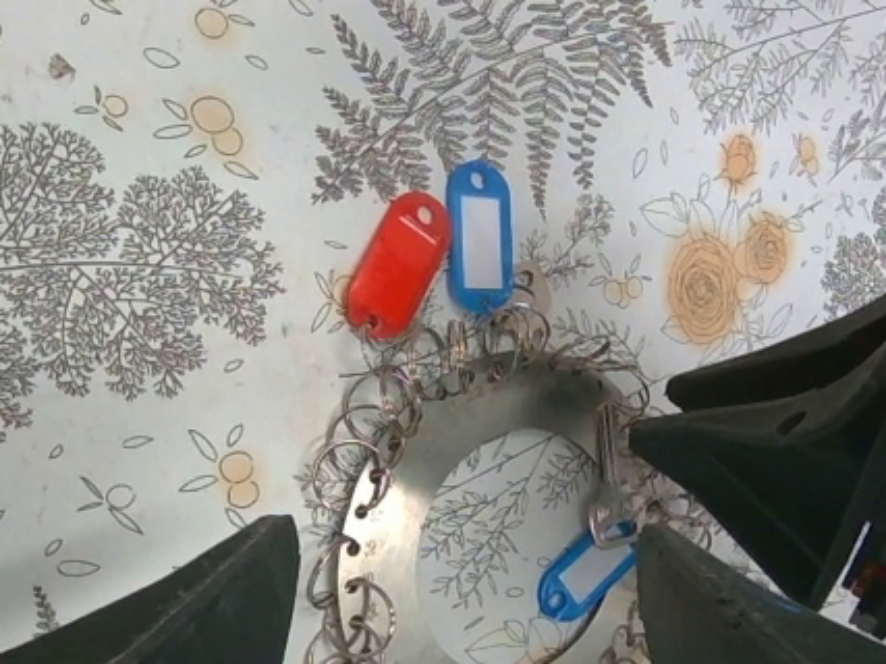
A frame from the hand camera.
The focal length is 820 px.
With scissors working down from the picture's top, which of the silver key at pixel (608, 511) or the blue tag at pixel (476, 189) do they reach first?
The blue tag.

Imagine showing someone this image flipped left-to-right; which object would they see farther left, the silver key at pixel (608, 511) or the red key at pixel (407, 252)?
The silver key.

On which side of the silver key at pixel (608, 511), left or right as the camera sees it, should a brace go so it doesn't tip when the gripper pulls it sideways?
Left.

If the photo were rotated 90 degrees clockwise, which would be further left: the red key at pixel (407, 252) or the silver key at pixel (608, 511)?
The silver key.

